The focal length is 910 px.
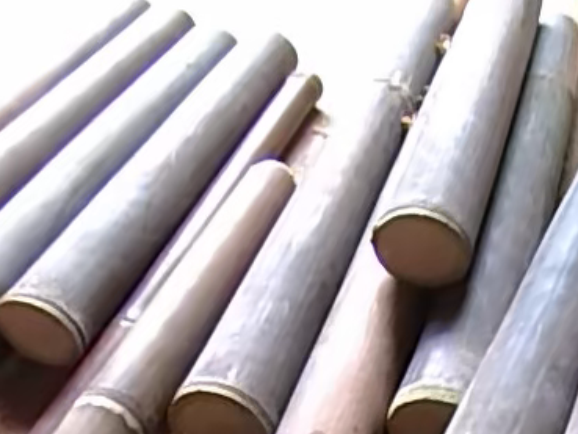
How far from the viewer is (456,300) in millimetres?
708

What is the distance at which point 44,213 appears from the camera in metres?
0.920

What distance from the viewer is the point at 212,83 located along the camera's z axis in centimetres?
107.4

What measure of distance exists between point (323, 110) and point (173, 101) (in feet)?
0.593

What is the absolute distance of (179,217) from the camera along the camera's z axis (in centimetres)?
90.5

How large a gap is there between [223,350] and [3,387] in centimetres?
22.7

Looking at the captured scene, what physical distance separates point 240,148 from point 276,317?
348mm

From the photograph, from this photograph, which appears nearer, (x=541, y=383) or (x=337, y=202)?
(x=541, y=383)

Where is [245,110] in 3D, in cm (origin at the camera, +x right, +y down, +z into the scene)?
(-4.9, -12.0, 103.3)

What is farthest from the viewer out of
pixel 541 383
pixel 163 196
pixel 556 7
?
pixel 556 7

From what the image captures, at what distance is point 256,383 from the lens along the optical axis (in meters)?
0.643

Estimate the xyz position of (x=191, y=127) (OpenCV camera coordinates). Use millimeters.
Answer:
(-104, -96, 987)

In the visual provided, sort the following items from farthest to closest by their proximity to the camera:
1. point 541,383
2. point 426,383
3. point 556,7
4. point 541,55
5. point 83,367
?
1. point 556,7
2. point 541,55
3. point 83,367
4. point 426,383
5. point 541,383

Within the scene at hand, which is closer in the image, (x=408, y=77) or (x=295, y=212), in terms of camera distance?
(x=295, y=212)

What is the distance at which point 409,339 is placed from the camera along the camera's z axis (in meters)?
0.679

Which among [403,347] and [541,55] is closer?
[403,347]

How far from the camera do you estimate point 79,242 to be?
800mm

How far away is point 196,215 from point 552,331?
0.419 m

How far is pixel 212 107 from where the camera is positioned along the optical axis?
1.041 meters

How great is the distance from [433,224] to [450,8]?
21.97 inches

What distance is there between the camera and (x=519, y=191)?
80.2cm

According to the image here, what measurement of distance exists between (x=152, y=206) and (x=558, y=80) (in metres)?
0.468

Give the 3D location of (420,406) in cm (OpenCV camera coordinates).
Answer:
(9.0, 13.0, 61.5)
